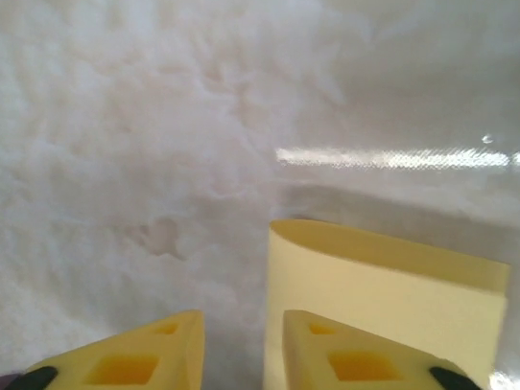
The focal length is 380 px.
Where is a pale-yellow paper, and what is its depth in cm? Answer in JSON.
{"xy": [428, 298], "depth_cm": 12.4}
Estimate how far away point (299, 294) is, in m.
0.152
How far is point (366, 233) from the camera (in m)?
0.160
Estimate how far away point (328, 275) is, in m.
0.142
